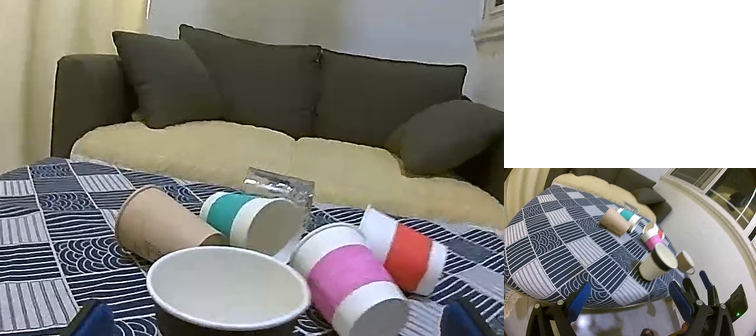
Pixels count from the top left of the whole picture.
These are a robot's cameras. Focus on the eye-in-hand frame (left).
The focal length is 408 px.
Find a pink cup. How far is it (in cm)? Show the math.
Location: (352, 282)
Edges: (317, 311), (383, 261)
Span in pixels = sqrt((383 - 317)**2 + (311 - 261)**2) = 83 px
Real span ~ 6.3 cm
Distance = focal length * real span / span in pixels = 408 * 6.3 / 83 = 31.0 cm
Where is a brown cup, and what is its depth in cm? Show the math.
Location: (161, 230)
Edges: (147, 262), (187, 209)
Span in pixels = sqrt((187 - 147)**2 + (262 - 209)**2) = 66 px
Real span ~ 6.1 cm
Distance = focal length * real span / span in pixels = 408 * 6.1 / 66 = 37.7 cm
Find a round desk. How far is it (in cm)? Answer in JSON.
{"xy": [28, 265], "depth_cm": 32.2}
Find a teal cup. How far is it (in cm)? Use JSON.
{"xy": [253, 216], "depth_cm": 36.8}
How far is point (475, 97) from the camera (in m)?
1.420
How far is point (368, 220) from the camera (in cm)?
38.0
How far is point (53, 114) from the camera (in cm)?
98.7
